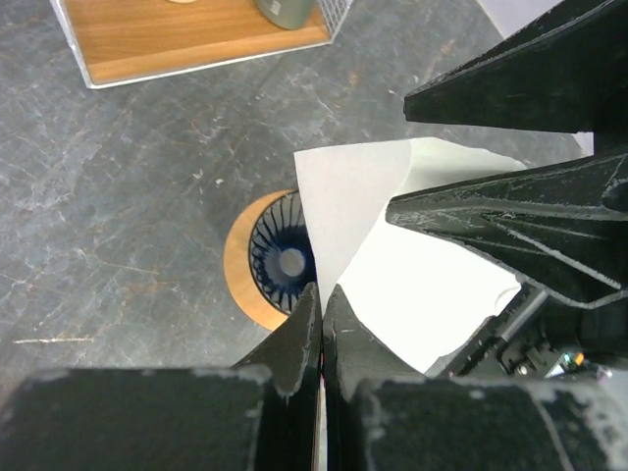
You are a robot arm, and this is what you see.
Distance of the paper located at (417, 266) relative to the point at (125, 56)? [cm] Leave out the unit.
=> 45
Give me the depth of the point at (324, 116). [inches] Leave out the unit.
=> 21
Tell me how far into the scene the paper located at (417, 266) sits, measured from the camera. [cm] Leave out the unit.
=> 16
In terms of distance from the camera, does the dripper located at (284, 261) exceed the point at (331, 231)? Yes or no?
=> Yes.
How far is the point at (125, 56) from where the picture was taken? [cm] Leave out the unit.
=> 47
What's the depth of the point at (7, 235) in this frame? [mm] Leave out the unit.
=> 426
